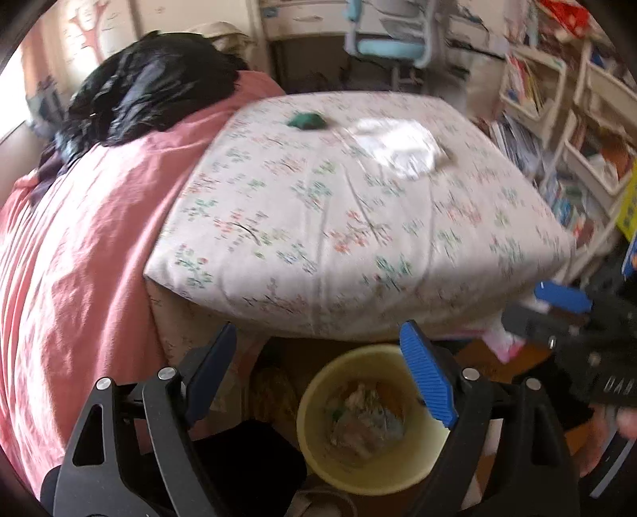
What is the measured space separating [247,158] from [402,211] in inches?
8.81

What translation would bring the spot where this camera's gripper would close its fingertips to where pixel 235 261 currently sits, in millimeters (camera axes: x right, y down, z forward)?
(-70, -33, 73)

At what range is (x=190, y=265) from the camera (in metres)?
0.20

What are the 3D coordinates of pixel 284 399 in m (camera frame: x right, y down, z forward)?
(-0.066, 0.282, 0.431)

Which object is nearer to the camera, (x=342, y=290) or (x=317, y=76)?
(x=342, y=290)

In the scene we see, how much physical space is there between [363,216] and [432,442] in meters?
0.35

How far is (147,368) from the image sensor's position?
0.18 metres

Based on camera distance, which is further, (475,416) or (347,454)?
(347,454)

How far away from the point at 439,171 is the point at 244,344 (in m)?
0.38

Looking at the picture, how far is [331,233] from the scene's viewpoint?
0.21 m

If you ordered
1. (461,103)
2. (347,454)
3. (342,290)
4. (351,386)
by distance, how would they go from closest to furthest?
(342,290) < (347,454) < (351,386) < (461,103)

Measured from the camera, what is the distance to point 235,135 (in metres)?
0.37

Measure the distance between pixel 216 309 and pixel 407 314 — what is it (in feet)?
0.62

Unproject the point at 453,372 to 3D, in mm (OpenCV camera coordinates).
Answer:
(47, 39, 69)

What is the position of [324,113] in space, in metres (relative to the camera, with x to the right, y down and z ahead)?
(0.014, -0.277, 0.407)

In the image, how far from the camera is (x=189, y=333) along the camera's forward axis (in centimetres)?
23.8

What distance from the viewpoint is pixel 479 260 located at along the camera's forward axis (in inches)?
7.33

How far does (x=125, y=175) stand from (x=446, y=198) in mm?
426

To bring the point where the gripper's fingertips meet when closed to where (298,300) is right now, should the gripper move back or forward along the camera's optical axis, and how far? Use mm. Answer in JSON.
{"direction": "forward", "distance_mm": 76}

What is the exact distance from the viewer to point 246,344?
37.0 cm

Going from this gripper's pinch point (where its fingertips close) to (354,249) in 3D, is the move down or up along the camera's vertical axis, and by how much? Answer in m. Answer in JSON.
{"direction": "up", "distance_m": 0.042}

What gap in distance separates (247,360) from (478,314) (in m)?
0.36

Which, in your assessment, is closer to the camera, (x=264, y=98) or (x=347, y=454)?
(x=347, y=454)

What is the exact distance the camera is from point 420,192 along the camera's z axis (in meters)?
0.24

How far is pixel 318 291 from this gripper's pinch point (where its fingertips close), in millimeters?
71

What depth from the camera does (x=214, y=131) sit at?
38.5 cm

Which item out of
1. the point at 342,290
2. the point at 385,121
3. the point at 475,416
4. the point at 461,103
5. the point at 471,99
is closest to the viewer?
the point at 475,416
